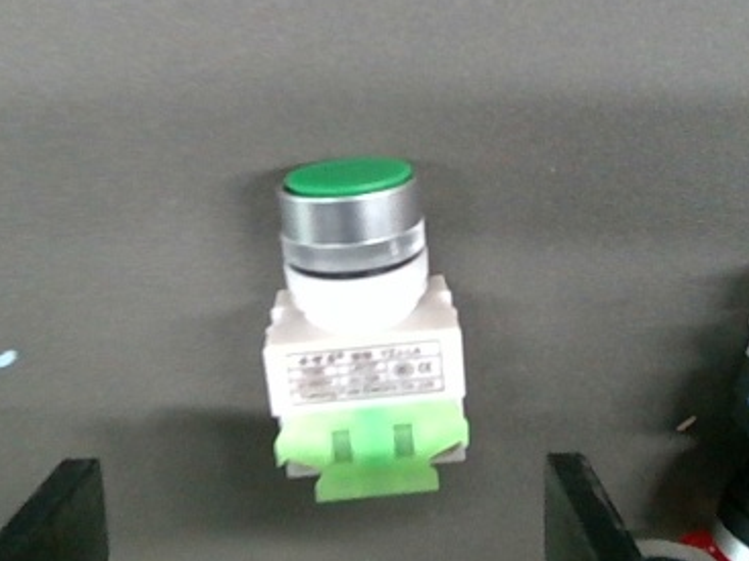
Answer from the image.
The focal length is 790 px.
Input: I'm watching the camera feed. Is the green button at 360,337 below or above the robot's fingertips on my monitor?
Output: Above
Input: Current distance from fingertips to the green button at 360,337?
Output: Around 0.043 metres
